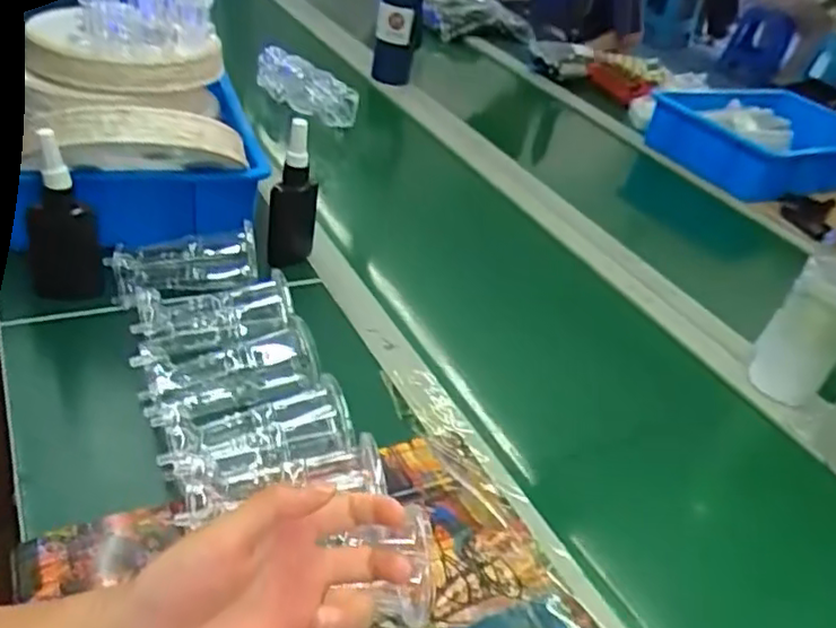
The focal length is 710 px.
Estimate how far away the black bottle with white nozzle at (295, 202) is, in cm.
72.5
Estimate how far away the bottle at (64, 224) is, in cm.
63.4
